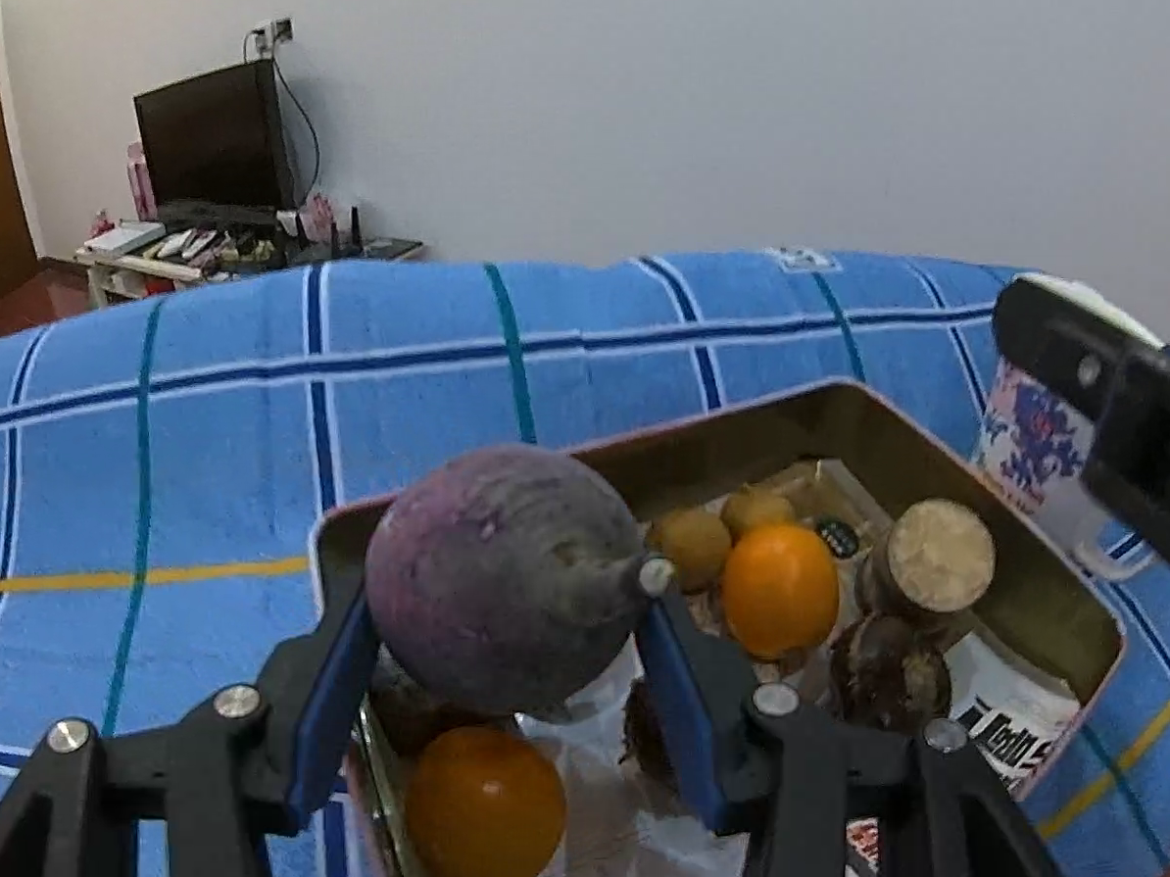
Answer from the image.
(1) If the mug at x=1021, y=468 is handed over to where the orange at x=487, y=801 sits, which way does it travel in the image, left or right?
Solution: Left
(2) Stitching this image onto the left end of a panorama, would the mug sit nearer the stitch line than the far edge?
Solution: Yes
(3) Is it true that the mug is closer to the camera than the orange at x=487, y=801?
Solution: No
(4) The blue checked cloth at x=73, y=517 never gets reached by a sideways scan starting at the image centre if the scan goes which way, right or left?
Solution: Right
